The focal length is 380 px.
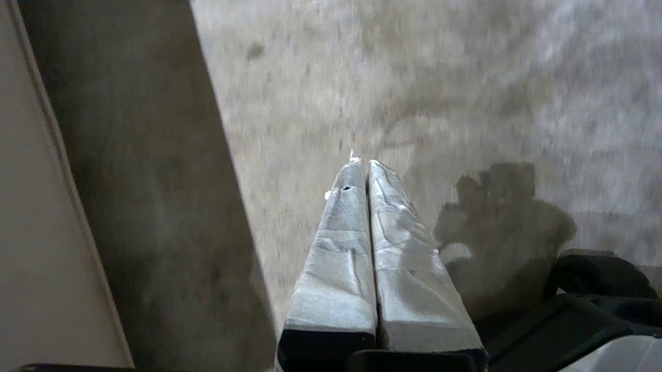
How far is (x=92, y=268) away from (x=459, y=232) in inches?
18.23

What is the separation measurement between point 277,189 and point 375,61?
224 millimetres

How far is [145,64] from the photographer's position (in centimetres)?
51.9

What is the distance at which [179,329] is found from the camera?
0.565 m

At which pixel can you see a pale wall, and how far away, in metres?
(17, 181), 0.321 metres

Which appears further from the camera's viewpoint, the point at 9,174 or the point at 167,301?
the point at 167,301

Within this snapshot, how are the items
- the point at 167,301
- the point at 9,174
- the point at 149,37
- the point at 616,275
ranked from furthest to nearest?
the point at 167,301, the point at 149,37, the point at 616,275, the point at 9,174

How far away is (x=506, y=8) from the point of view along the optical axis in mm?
497

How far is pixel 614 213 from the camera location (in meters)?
0.527

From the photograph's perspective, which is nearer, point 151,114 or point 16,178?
point 16,178

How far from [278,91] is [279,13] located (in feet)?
0.339

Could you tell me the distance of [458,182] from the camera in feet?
1.731

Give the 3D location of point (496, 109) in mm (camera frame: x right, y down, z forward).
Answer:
(227, -106, 514)

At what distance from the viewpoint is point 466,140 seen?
1.706 ft

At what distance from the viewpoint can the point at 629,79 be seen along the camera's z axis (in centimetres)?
50.4

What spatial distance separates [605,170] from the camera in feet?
1.706

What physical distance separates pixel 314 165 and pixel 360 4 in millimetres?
225

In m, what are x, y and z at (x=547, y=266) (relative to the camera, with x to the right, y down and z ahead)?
(0.315, 0.117, 0.540)
